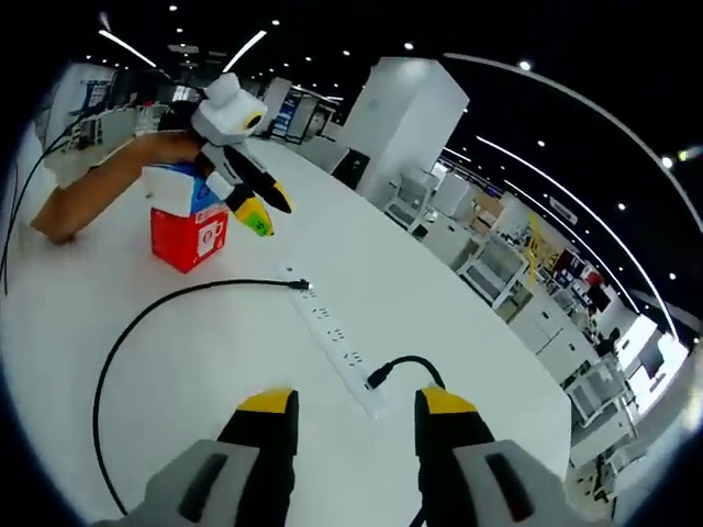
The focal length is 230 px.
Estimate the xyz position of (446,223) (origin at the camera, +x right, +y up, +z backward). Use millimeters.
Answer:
(923, 536, -2138)

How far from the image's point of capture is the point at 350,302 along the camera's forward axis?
39.5 cm

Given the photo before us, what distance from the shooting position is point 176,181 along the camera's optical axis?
189 mm

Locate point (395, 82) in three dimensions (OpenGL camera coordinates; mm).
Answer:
(547, 2516, -2183)

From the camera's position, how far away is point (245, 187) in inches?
8.83

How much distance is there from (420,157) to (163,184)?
320.3 centimetres

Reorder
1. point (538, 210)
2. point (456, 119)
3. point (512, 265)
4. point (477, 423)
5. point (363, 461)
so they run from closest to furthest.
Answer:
1. point (477, 423)
2. point (363, 461)
3. point (512, 265)
4. point (456, 119)
5. point (538, 210)

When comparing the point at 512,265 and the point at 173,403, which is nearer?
the point at 173,403

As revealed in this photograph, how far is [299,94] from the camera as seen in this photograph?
15.385 ft

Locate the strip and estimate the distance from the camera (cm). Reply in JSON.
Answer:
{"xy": [333, 333], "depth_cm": 32.2}

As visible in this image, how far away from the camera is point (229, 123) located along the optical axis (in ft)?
0.61

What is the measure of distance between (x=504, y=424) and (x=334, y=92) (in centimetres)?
674.8

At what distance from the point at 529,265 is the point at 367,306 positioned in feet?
7.10

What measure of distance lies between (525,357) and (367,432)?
0.59 m

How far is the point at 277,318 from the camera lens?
0.30m

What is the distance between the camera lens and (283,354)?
25.9cm

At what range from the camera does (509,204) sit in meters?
5.58

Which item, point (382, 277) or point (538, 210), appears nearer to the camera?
point (382, 277)
